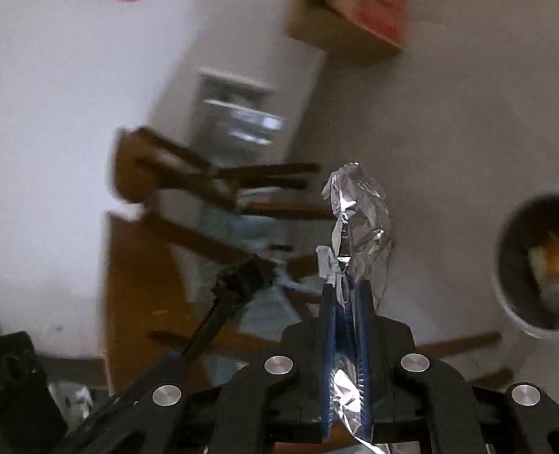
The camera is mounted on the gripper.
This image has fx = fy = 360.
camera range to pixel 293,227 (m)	1.6
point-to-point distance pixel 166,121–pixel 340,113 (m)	0.7
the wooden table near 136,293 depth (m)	0.4
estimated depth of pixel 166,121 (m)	1.3
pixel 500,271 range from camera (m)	0.5
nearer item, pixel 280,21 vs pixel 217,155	pixel 280,21
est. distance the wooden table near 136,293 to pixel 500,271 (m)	0.6
